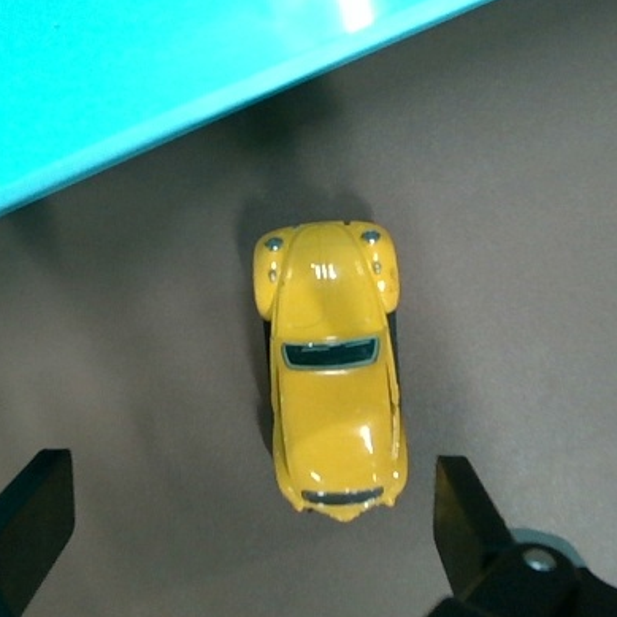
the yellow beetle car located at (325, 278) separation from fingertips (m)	0.067
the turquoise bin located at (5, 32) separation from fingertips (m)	0.168
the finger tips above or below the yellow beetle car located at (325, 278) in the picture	below
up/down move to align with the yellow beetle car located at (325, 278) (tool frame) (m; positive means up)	0.053
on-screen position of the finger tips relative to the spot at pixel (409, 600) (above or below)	above
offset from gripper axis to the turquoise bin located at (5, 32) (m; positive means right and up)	[-0.087, 0.134]
